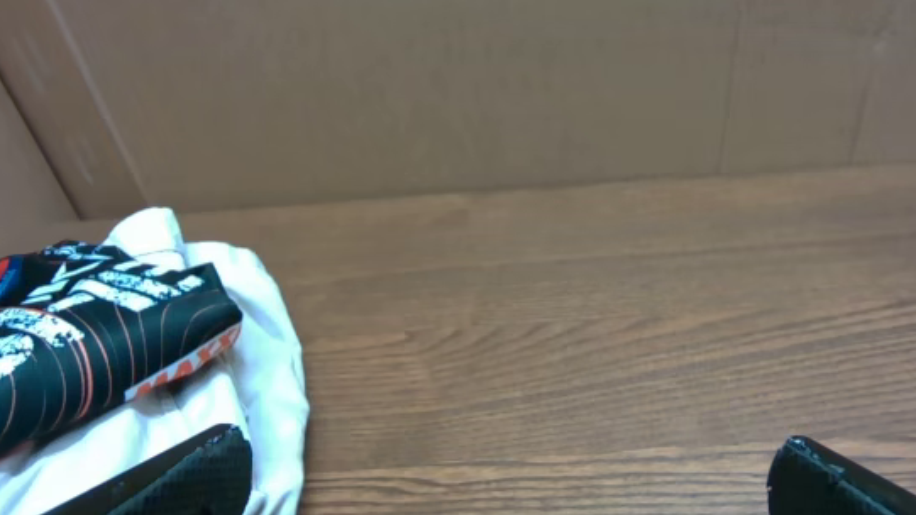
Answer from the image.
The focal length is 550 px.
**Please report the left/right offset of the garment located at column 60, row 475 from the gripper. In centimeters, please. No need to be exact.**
From here, 18cm to the left.

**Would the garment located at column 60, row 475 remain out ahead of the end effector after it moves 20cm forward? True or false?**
false

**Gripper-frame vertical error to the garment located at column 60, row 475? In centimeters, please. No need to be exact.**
Shift 10cm down.

